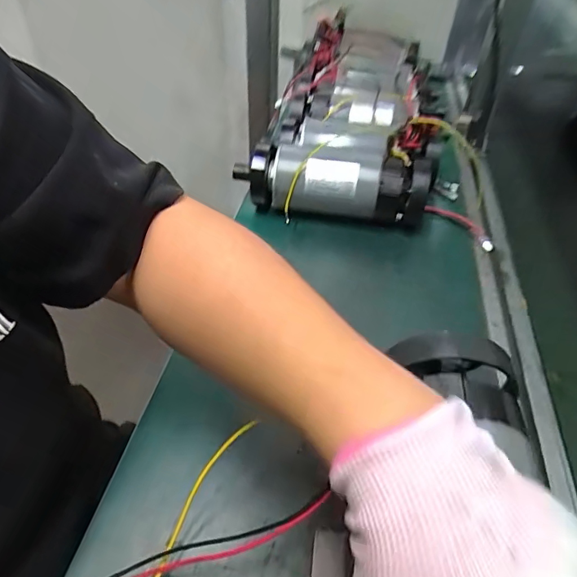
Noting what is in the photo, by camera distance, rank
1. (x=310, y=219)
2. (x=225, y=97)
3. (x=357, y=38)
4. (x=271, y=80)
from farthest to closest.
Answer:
(x=225, y=97)
(x=271, y=80)
(x=357, y=38)
(x=310, y=219)

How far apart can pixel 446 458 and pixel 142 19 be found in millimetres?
1375

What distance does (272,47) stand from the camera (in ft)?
3.44

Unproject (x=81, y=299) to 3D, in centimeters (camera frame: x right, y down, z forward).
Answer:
(-13.7, 0.8, 30.3)

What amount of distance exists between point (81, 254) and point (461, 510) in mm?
232

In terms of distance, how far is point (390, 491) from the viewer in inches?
5.52

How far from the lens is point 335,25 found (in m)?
0.99

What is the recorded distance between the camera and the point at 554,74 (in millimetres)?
1117

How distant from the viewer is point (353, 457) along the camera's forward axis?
149 mm

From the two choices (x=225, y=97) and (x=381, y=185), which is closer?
(x=381, y=185)

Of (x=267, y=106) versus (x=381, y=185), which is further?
(x=267, y=106)

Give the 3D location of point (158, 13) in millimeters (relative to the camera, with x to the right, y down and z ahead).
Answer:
(-329, -694, 1180)

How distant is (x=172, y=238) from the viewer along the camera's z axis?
0.891 feet

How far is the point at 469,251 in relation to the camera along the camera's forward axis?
1.837ft

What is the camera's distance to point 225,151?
1298 mm

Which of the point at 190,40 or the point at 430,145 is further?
the point at 190,40

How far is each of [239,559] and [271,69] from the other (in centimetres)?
104.2

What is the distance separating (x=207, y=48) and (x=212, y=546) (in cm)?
117.6

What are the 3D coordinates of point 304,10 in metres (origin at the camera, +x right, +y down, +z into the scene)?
(0.035, -0.587, 0.983)

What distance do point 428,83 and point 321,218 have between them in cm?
63.5

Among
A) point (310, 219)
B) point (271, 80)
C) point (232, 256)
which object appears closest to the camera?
point (232, 256)

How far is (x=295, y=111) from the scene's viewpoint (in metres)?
0.73

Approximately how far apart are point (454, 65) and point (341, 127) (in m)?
0.69
